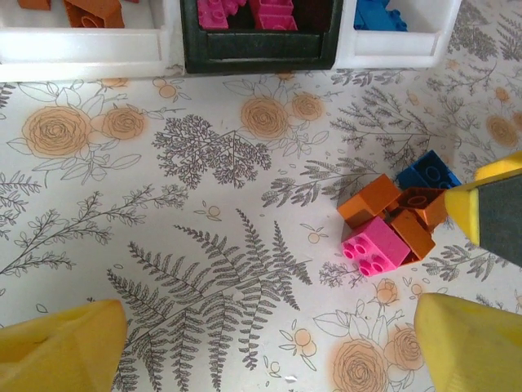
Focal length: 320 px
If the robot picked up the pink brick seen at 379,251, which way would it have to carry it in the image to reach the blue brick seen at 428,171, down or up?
Up
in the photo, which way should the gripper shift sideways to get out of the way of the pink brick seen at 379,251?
Left
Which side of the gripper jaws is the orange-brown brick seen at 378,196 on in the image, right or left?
Right
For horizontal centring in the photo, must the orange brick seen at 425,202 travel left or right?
Left
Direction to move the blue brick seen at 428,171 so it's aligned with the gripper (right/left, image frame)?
Left
